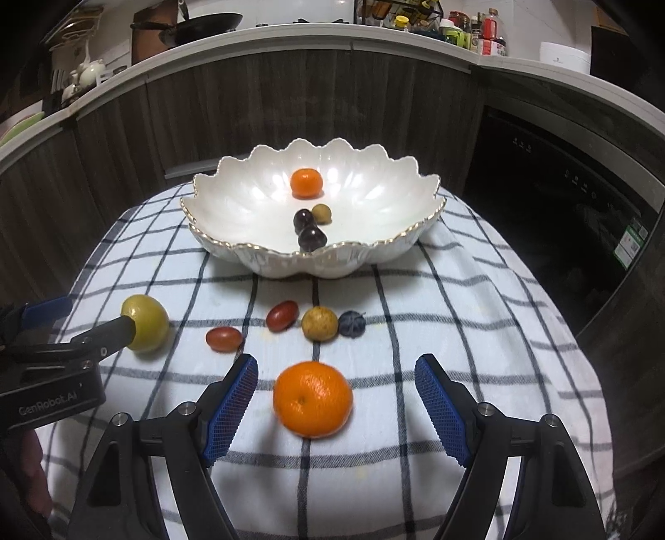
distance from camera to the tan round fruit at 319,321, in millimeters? 181
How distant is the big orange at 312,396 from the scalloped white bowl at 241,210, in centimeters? 25.9
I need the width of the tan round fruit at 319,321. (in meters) 0.027
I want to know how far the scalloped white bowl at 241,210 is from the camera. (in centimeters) 30.2
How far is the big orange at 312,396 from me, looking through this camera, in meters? 0.127
